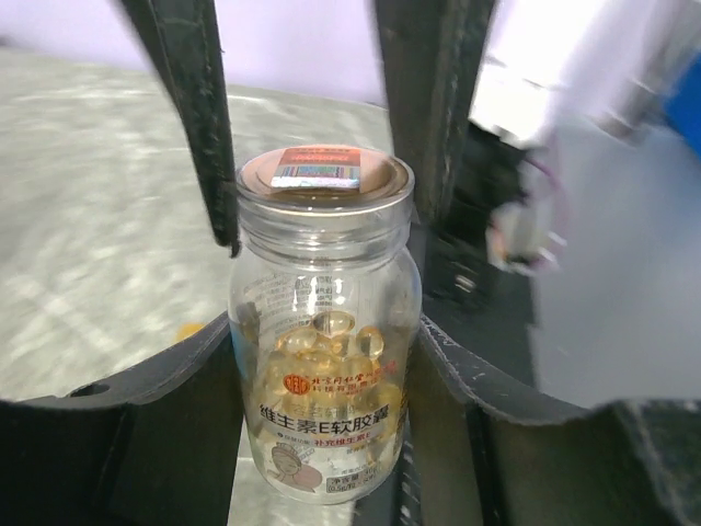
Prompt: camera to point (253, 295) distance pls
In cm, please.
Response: 9.8 centimeters

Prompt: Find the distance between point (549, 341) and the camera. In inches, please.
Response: 16.4 inches

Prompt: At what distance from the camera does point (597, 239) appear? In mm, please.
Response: 504 millimeters

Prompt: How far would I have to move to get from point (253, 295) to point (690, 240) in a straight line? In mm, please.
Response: 608 millimeters

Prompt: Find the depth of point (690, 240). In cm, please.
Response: 51.7 centimeters

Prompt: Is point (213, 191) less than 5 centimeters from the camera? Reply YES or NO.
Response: NO

